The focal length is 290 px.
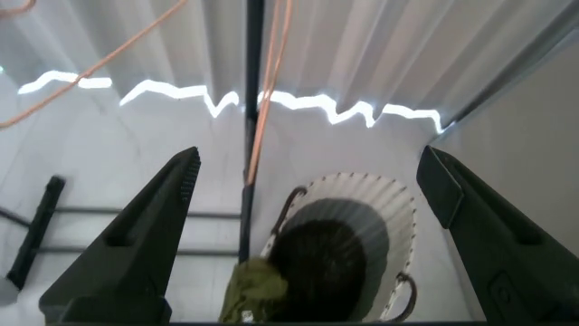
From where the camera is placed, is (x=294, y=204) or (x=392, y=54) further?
(x=392, y=54)

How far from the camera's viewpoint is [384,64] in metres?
1.22

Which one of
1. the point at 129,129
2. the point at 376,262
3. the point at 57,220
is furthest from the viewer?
the point at 129,129

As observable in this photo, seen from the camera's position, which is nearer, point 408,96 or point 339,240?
point 339,240

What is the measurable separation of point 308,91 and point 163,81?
66.0 cm

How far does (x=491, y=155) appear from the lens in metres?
1.08

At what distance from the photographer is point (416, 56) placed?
115.9cm

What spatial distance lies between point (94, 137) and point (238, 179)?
622 millimetres

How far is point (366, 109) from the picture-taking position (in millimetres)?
1439

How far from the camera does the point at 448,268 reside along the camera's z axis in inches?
45.94

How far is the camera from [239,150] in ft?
4.19

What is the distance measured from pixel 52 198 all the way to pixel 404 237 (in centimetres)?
119.7

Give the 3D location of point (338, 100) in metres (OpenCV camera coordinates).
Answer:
(0.242, -0.298, 1.390)

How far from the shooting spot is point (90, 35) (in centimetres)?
105.9

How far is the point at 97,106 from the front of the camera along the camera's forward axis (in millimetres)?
1275

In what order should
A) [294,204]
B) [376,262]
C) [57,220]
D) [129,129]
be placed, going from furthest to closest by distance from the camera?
[129,129]
[57,220]
[376,262]
[294,204]

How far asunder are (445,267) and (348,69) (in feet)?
2.95

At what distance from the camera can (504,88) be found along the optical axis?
1.10 m

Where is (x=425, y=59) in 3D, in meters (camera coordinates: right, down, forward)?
(0.574, -0.432, 1.215)

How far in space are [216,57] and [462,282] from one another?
1303mm

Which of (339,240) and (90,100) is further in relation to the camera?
(90,100)

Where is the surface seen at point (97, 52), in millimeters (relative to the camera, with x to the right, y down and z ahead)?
(-729, -426, 1117)

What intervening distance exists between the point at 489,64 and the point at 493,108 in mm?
250
